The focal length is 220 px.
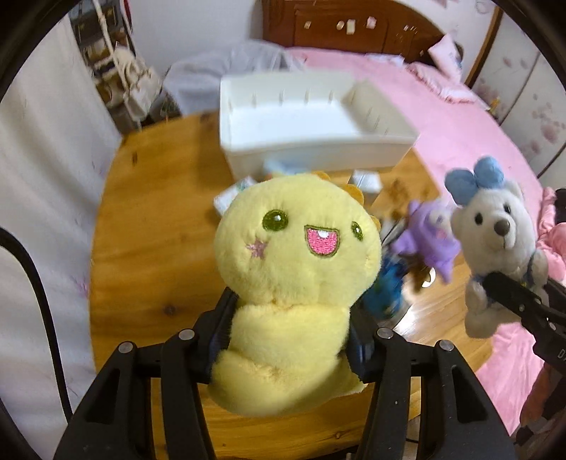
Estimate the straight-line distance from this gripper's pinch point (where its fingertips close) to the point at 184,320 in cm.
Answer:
18.7

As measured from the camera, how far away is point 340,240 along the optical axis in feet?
0.265

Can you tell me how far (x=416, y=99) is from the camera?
74.7 centimetres

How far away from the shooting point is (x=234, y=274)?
8.1 centimetres

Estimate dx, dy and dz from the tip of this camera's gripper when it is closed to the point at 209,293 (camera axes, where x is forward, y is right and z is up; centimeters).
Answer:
(13.2, -9.6, -3.8)

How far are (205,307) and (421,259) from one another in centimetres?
32.0

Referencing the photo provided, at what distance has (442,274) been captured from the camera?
0.239m

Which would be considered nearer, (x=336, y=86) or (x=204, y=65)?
(x=336, y=86)

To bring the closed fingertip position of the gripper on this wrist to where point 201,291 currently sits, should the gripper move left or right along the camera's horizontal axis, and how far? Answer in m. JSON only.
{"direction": "left", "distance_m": 0.107}

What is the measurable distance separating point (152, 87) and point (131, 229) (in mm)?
699

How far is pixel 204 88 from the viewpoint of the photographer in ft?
2.041

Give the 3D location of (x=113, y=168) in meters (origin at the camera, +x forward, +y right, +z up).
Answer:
(0.349, -0.374, 0.148)

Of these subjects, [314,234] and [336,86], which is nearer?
[314,234]

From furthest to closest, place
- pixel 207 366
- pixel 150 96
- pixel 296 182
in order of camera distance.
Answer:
pixel 150 96, pixel 296 182, pixel 207 366

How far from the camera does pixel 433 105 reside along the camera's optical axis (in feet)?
2.510

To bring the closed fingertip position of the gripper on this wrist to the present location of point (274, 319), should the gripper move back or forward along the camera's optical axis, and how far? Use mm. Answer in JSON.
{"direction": "back", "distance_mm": 56}

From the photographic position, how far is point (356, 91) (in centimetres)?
40.3

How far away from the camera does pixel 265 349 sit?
0.071m

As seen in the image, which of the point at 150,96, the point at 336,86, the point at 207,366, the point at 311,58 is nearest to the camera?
the point at 207,366

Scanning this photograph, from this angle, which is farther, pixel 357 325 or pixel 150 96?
pixel 150 96

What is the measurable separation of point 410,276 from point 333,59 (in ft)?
3.637

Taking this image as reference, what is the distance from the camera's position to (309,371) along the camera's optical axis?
7.3 centimetres

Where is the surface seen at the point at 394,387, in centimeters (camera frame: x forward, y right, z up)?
(4.7, 3.4, -4.6)

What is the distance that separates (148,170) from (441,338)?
581 mm

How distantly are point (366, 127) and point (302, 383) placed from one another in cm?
47.8

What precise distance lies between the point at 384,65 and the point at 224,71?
94.9 cm

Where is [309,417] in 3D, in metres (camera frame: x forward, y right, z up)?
(0.199, 0.031, -0.223)
